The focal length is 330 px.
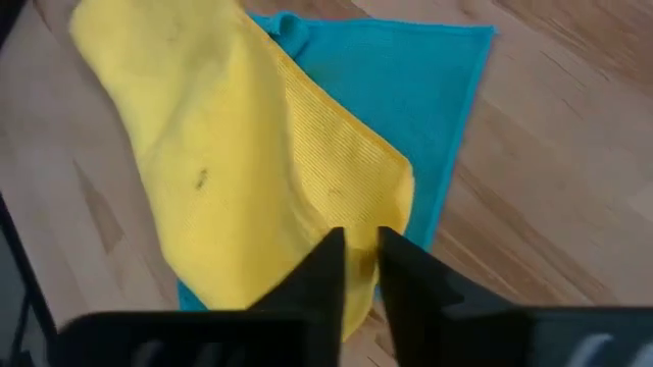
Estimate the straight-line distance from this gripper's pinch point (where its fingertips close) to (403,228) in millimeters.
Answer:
82

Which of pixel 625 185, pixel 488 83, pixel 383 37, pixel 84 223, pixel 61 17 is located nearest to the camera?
pixel 625 185

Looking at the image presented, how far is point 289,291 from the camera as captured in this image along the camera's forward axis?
64mm

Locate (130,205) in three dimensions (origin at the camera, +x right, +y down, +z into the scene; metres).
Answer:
(-0.183, 0.019, 0.295)

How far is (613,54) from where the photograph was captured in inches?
6.41

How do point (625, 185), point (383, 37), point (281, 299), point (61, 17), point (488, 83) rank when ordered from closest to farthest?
point (281, 299) → point (625, 185) → point (488, 83) → point (383, 37) → point (61, 17)

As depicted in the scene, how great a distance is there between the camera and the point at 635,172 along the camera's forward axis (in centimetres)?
15.5

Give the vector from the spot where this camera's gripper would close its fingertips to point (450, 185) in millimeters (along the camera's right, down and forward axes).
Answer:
(56, -18, 79)

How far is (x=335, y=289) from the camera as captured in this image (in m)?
0.069

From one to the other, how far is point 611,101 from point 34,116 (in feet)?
1.730

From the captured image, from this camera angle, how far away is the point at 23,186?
0.370m

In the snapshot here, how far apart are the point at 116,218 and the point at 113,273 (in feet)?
0.163

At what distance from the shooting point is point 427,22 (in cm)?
20.2

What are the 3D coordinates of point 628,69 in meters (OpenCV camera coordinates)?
(0.144, -0.056, 0.160)

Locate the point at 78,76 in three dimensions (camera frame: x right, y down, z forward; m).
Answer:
(-0.271, -0.114, 0.347)

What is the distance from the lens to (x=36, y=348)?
314 millimetres

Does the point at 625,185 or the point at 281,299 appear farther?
the point at 625,185

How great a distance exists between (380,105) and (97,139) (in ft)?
0.941

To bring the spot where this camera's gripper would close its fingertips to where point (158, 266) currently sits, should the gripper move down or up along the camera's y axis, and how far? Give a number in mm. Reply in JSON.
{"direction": "down", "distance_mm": 50}

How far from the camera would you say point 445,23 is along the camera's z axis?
0.647ft

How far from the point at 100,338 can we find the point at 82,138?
1.260ft

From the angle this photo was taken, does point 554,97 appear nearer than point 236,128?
Yes

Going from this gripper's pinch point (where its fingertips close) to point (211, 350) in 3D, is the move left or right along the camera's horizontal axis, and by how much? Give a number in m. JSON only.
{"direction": "left", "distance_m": 0.024}

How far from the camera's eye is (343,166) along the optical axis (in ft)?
0.629

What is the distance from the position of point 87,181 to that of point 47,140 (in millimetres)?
92

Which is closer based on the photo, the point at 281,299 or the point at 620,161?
the point at 281,299

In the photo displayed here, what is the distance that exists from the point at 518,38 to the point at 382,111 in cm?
8.4
